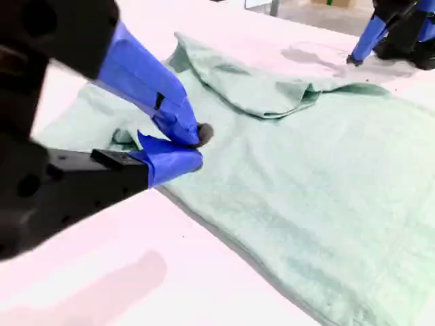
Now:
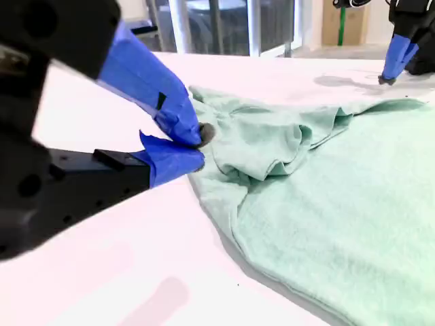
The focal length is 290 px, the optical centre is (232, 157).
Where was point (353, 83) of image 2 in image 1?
[330, 57]
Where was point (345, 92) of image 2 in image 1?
[321, 66]
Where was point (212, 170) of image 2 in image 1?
hidden
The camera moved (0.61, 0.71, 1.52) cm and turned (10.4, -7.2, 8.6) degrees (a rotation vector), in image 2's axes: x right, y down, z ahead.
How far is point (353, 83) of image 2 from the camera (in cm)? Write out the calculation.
Match in image 1: (330, 57)
Lens distortion: too large to triangulate
Estimated depth ≈ 31.9 cm
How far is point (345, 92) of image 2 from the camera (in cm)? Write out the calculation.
Match in image 1: (321, 66)
Lens distortion: too large to triangulate
Estimated depth ≈ 29.5 cm
